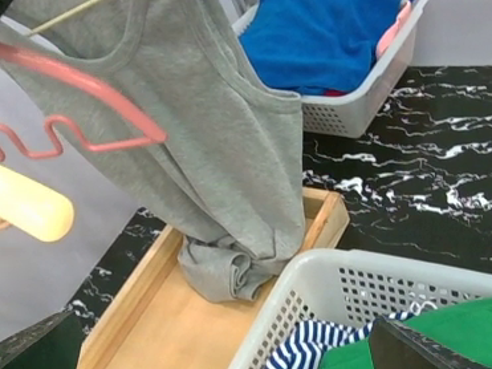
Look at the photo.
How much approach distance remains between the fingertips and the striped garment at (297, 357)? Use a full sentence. The along-axis distance from the fingertips to the striped garment works out to 15.6 centimetres.
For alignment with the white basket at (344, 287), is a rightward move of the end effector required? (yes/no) yes
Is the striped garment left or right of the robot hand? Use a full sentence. To bring the tool in line with the striped garment, nudge it right.
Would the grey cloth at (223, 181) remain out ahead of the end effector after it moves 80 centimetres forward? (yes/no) no
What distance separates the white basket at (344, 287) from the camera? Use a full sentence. The range from the camera to the white basket at (344, 287) is 55.4 centimetres.
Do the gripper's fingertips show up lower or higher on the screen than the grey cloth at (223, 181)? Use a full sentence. In the photo, the gripper's fingertips appear lower than the grey cloth at (223, 181).
